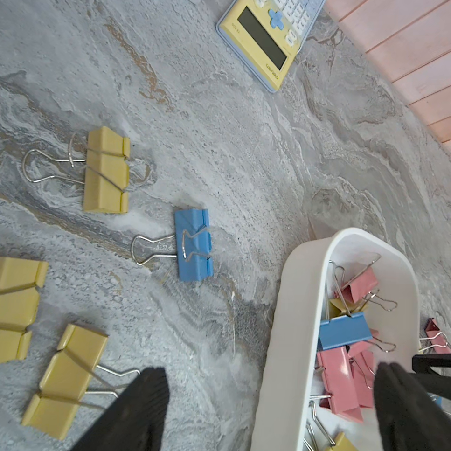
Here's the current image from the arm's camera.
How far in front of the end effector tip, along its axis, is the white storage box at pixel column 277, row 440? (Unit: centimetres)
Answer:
6.7 cm forward.
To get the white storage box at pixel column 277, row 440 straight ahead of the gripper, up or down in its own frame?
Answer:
It's down.
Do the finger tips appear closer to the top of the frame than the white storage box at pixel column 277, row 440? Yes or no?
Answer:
Yes.
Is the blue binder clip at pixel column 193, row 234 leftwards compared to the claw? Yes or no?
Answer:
yes
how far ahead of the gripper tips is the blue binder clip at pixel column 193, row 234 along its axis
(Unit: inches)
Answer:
It's 5.2 in.
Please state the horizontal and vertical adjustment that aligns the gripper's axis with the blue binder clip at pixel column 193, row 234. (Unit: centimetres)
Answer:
Shift 5.7 cm left and 4.0 cm down.
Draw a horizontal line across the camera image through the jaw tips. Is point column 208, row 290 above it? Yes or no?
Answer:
Yes.
